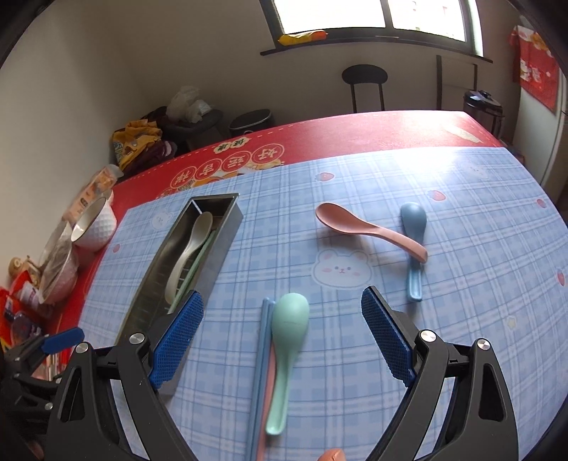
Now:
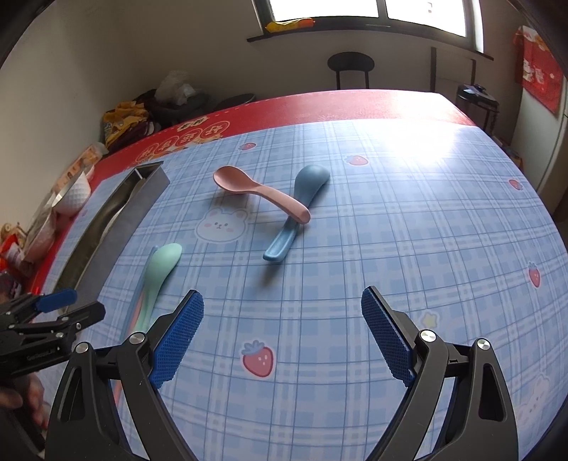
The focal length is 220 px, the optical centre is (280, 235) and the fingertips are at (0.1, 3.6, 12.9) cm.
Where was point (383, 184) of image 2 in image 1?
[463, 219]
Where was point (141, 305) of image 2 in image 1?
[277, 368]
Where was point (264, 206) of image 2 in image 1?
[380, 246]
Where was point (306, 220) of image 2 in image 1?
[426, 259]
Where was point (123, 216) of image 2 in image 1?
[206, 262]
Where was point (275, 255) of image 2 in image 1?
[419, 296]
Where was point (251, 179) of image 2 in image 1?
[359, 219]
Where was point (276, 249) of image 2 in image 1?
[417, 290]
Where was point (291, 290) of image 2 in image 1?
[431, 322]
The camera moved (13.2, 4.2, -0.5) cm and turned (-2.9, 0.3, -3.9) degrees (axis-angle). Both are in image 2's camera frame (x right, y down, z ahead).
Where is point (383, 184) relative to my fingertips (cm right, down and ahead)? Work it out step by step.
Match in image 1: (463, 219)
Lens distortion: too large to triangulate
Estimated depth ≈ 22.6 cm
Right of the camera ≈ 11.7 cm
Down from the camera ≈ -5.8 cm
Offset = (right, down, depth) − fingertips = (11.7, -5.8, 22.6) − (0.1, 3.6, 12.9) = (11.6, -9.4, 9.7) cm
Between the fingers? no
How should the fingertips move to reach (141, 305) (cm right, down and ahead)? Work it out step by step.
Match in image 1: (277, 368)
Lens distortion: too large to triangulate
Estimated depth ≈ 18.8 cm
Right of the camera ≈ -14.5 cm
Down from the camera ≈ 7.3 cm
Offset = (right, down, depth) − fingertips = (-14.5, 7.3, 18.8) − (0.1, 3.6, 12.9) = (-14.6, 3.7, 5.9) cm
Between the fingers? no
